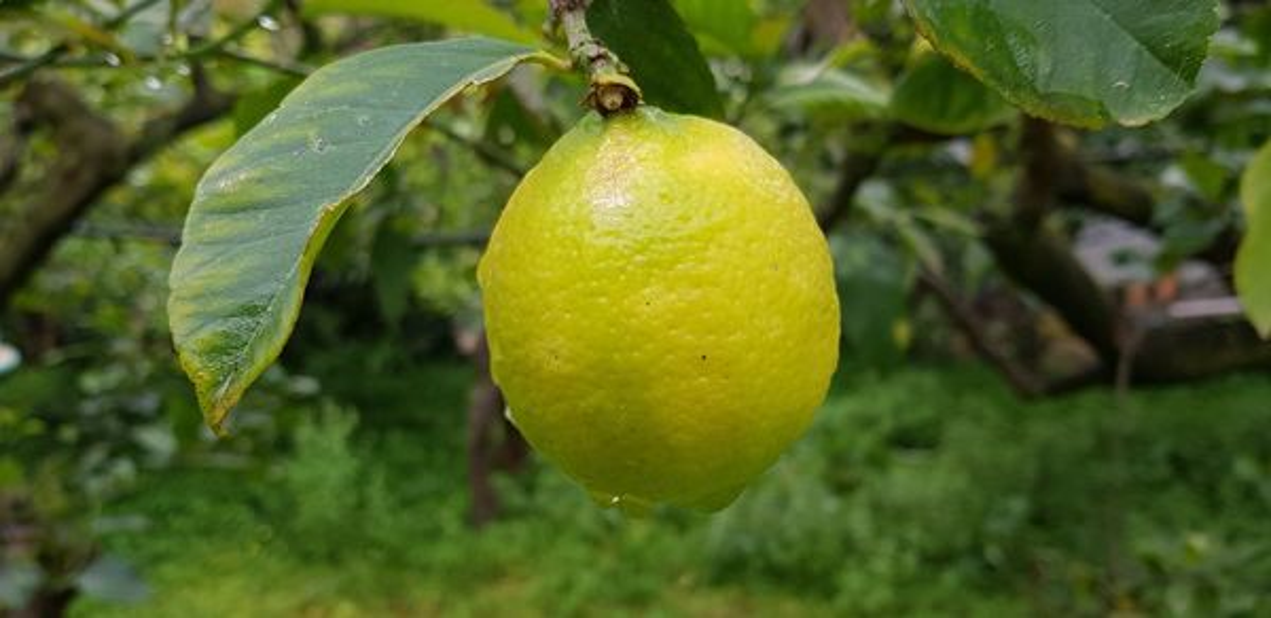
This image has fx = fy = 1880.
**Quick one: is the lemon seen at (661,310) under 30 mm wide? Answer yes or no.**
no

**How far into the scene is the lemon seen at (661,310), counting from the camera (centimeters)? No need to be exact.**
37 cm

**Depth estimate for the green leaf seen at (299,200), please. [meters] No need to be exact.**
0.36 m

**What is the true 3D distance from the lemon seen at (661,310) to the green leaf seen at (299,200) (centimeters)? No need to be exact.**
7 cm

